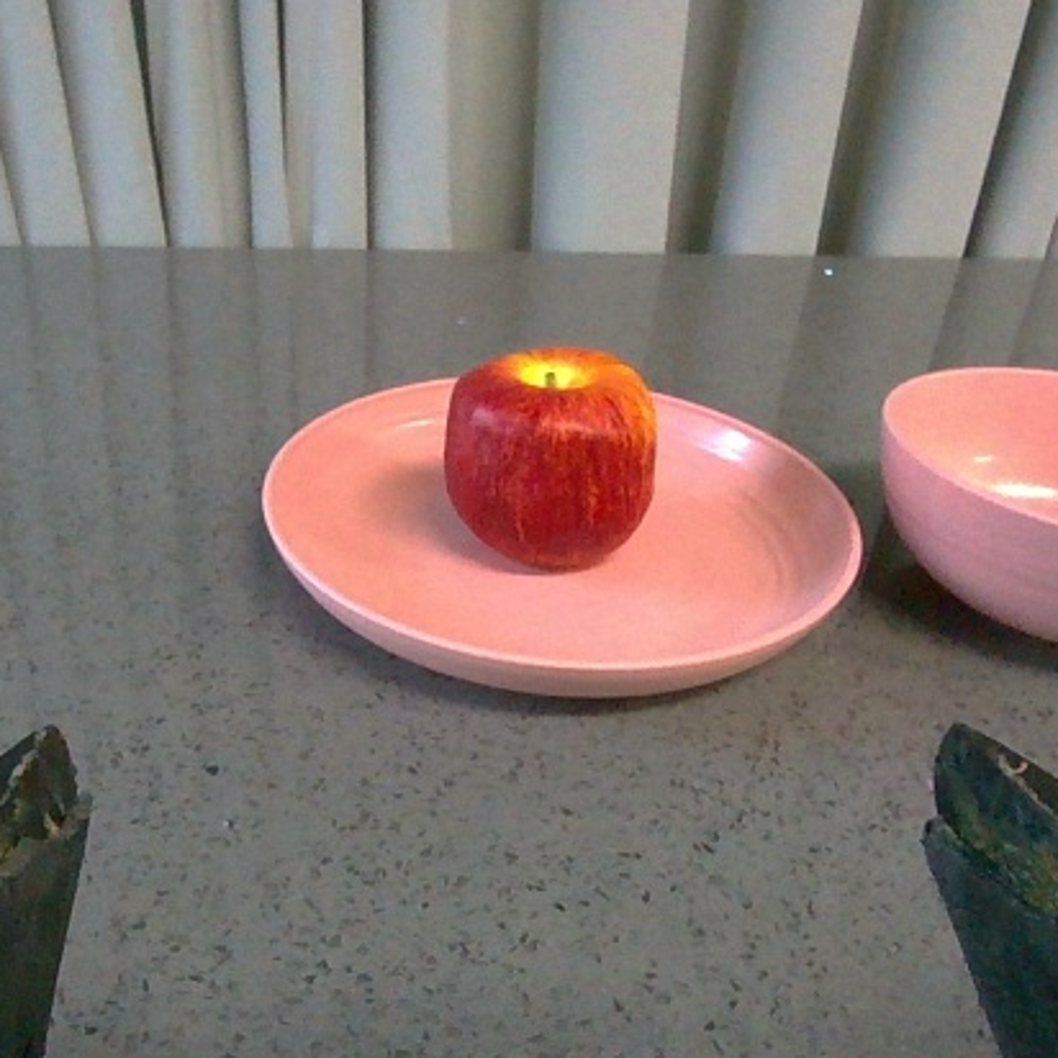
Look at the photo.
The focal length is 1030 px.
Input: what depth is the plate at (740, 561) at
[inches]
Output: It's about 13.7 inches away.
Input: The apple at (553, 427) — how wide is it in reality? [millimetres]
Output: Around 65 millimetres across.
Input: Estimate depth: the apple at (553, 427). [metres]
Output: I'd say 0.308 metres.
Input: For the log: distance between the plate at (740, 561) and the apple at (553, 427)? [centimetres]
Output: About 9.1 centimetres apart.
